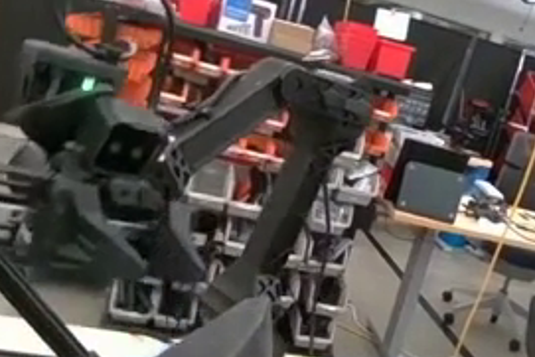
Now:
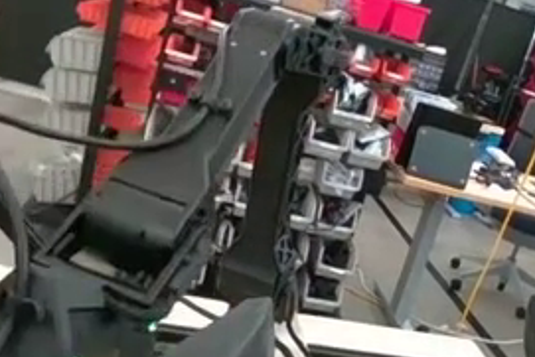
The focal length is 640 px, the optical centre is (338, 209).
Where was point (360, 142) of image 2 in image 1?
[349, 179]
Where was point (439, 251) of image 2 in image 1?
[430, 285]
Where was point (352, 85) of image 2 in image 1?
hidden
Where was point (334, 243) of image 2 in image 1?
[326, 280]
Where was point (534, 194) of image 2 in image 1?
[522, 226]
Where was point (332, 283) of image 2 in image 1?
[324, 320]
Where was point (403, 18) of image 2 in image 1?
[389, 56]
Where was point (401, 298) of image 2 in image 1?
[394, 334]
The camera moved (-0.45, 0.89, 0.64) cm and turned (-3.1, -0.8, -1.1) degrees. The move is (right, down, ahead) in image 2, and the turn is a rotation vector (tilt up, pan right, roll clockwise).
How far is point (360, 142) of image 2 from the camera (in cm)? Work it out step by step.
Match in image 1: (349, 179)
Lens distortion: small
Corrected for the turn = (349, 179) rotated by (3.1, 0.8, 1.1) degrees = (359, 144)
Disparity in y = 144 - 142 = 2 px, too small to triangulate
Estimated depth: about 220.7 cm
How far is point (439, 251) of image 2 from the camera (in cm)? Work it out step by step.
Match in image 1: (430, 285)
Lens distortion: small
Corrected for the turn = (430, 285) rotated by (3.1, 0.8, 1.1) degrees = (438, 252)
Disparity in x = 438 - 439 = -1 px, too small to triangulate
Estimated depth: about 348.4 cm
